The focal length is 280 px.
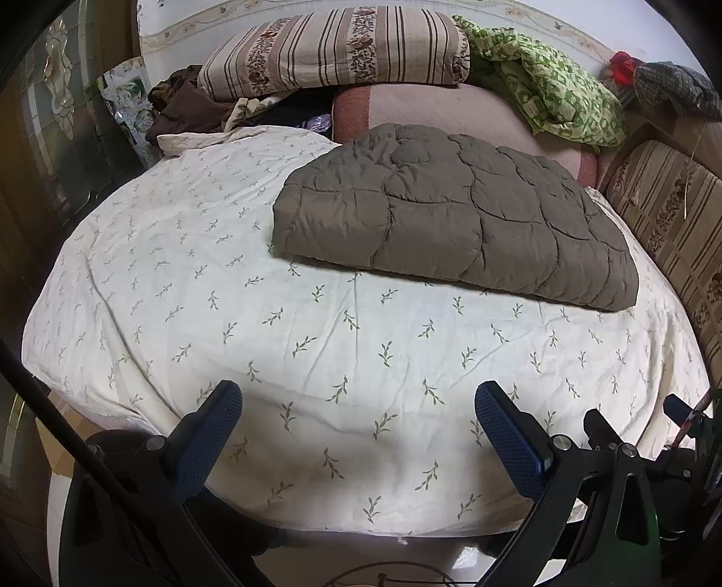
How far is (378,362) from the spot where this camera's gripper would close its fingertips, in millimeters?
115

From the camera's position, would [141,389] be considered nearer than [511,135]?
Yes

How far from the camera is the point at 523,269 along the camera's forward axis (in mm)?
264

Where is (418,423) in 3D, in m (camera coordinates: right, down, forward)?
(0.048, 0.097, 0.205)

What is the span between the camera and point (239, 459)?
183 millimetres

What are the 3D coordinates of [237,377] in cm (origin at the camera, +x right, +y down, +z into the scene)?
(-10.8, 6.7, 22.4)

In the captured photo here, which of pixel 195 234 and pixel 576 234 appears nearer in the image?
pixel 576 234

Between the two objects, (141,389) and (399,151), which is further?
(399,151)

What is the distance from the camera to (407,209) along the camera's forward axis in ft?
0.876

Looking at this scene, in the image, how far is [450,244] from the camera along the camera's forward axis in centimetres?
26.6

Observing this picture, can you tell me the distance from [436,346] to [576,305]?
237 mm

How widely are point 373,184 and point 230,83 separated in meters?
0.671

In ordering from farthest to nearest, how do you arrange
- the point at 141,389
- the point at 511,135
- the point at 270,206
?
the point at 511,135
the point at 270,206
the point at 141,389

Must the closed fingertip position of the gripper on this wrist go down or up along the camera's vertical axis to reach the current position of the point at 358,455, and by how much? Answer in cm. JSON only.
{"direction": "down", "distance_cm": 8.3}

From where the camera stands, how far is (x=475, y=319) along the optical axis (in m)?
0.281

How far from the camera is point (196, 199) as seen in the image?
1.451 ft

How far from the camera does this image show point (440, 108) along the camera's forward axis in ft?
1.827

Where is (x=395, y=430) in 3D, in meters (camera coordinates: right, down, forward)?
(0.028, 0.101, 0.202)

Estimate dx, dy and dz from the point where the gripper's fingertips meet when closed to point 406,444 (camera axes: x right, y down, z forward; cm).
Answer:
(3.7, 7.6, 6.4)

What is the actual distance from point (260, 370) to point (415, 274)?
0.188 metres

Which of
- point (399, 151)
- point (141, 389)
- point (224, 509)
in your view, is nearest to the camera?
point (224, 509)

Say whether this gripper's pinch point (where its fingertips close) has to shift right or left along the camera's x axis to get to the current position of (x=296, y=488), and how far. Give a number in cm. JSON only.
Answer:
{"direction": "left", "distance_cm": 4.8}

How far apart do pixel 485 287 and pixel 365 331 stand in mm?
162

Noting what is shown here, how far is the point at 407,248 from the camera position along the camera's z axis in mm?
277

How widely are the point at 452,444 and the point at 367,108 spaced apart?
0.726 m

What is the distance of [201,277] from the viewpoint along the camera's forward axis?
0.299 m

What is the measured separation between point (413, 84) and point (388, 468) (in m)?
0.801
